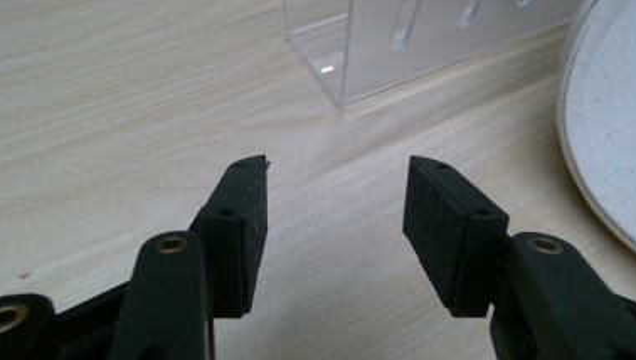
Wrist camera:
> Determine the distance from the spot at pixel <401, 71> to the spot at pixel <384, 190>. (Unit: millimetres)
68 millimetres
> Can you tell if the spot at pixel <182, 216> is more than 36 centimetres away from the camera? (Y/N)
N
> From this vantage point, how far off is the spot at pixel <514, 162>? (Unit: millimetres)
173 millimetres
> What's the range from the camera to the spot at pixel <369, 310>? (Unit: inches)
5.3 inches
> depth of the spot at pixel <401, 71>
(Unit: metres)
0.189 metres
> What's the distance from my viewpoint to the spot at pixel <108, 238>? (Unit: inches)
5.8 inches
